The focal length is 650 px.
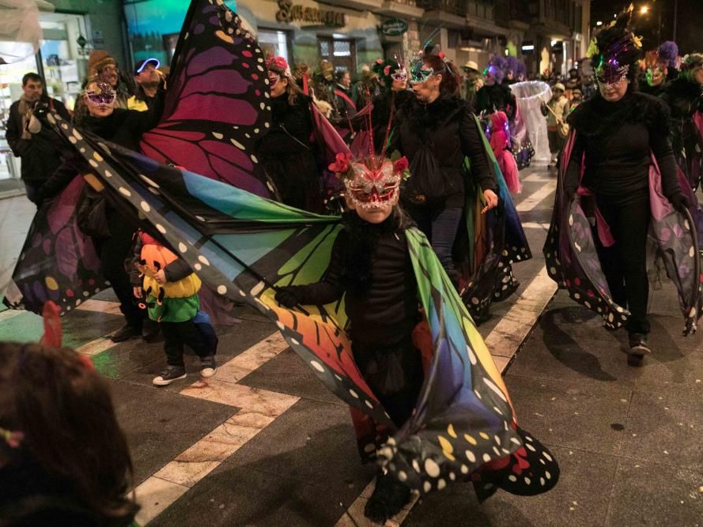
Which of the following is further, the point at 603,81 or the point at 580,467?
the point at 603,81

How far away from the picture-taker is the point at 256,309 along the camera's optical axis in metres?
2.65

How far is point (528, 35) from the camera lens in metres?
43.3

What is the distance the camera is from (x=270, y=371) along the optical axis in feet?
14.6

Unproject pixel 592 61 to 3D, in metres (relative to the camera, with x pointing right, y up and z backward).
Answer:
(1.56, 1.31, -4.18)

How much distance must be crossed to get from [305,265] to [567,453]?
5.24 feet

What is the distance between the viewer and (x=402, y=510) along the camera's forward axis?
284 cm

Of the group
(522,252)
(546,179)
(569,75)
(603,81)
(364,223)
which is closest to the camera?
(364,223)

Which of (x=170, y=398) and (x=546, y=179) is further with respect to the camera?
(x=546, y=179)

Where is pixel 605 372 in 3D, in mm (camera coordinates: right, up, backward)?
(1604, -690, -4097)

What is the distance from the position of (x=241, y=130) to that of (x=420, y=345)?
227 cm

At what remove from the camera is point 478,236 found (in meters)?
4.79

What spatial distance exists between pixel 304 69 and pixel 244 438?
5.68 metres

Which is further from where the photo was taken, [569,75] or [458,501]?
[569,75]

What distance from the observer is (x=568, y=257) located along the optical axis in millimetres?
4301

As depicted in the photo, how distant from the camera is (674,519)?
266cm

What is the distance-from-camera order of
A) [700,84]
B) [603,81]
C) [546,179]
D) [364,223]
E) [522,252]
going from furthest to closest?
1. [546,179]
2. [700,84]
3. [522,252]
4. [603,81]
5. [364,223]

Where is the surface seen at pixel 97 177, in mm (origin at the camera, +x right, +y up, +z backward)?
(-1055, 358, -2712)

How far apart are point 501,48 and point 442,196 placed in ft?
120

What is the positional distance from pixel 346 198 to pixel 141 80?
13.6 ft

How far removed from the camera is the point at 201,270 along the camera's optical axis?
2.67 m

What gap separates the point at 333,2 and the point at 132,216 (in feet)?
65.8

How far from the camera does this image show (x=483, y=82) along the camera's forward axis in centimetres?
1146
